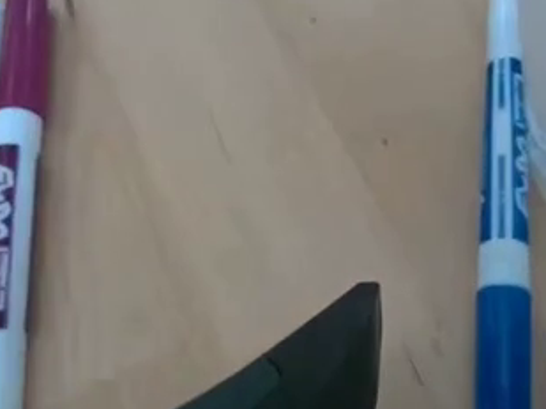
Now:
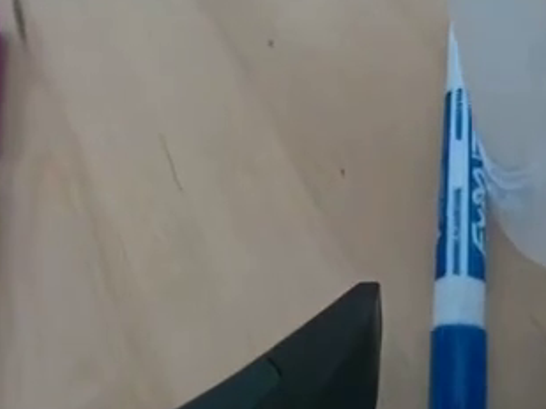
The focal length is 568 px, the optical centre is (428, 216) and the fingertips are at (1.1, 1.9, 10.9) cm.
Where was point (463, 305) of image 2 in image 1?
[508, 266]
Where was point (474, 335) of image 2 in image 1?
[518, 296]
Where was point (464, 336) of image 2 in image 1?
[509, 297]
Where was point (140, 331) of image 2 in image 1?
[191, 295]
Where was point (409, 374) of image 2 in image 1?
[455, 333]
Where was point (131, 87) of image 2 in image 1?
[177, 65]
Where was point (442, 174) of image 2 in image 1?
[485, 142]
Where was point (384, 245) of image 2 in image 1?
[428, 212]
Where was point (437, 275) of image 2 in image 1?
[481, 238]
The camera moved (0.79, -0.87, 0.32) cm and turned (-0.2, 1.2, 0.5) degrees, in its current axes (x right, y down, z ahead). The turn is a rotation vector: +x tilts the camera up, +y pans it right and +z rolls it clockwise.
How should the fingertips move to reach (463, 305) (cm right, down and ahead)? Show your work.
Same point in image 1: (508, 266)
Lens distortion: small
Without the rotation = (508, 266) rotated by (0.2, -1.2, -0.5) degrees = (496, 263)
Disparity in y = 263 - 305 = -42 px
Pixels from centre = 263 - 216 = 47 px
Depth = (focal length × move down - pixels from centre × move ahead) / disparity = (568 × (-0.87) - 47 × 0.32) / (-42) = (-494.16 - 15.04) / (-42) = -509.2 / (-42) = 12.1 cm
Right of the camera = (x - centre x) × depth / focal length = (463 - 428) × 12.1 / 568 = 0.7 cm
Down from the camera = (y - centre y) × depth / focal length = (305 - 216) × 12.1 / 568 = 1.9 cm
From the fingertips = (right, down, depth) - fingertips = (0.7, 1.9, 12.1) - (1.1, 1.9, 10.9) = (-0.4, 0.0, 1.2) cm
Between the fingers? maybe
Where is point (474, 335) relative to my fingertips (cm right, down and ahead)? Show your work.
Same point in image 1: (518, 296)
Lens distortion: small
Without the rotation = (518, 296) rotated by (0.2, -1.2, -0.5) degrees = (506, 293)
Disparity in y = 293 - 335 = -42 px
Pixels from centre = 293 - 216 = 77 px
Depth = (focal length × move down - pixels from centre × move ahead) / disparity = (568 × (-0.87) - 77 × 0.32) / (-42) = (-494.16 - 24.64) / (-42) = -518.8 / (-42) = 12.4 cm
Right of the camera = (x - centre x) × depth / focal length = (474 - 428) × 12.4 / 568 = 1.0 cm
Down from the camera = (y - centre y) × depth / focal length = (335 - 216) × 12.4 / 568 = 2.6 cm
From the fingertips = (right, down, depth) - fingertips = (1.0, 2.6, 12.4) - (1.1, 1.9, 10.9) = (-0.1, 0.7, 1.5) cm
Between the fingers? maybe
